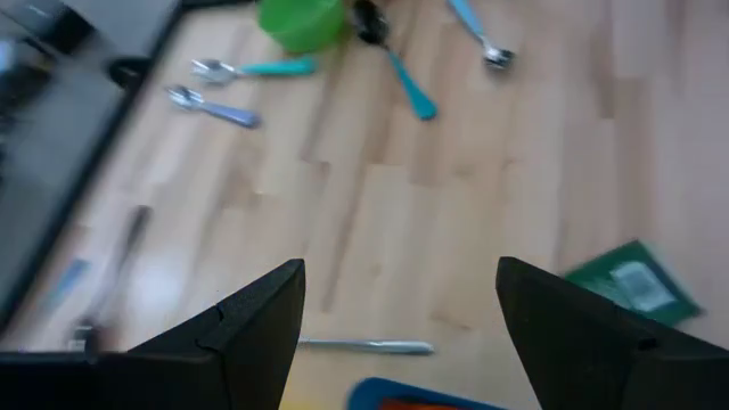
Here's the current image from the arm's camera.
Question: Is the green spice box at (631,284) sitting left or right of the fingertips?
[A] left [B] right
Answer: [B]

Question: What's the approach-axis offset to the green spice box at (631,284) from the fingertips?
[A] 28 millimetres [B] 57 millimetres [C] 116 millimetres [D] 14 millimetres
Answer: [C]

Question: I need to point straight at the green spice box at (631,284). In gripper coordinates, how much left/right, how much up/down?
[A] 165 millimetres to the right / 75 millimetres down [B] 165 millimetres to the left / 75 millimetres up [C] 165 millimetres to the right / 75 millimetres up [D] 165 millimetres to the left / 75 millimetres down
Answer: [A]

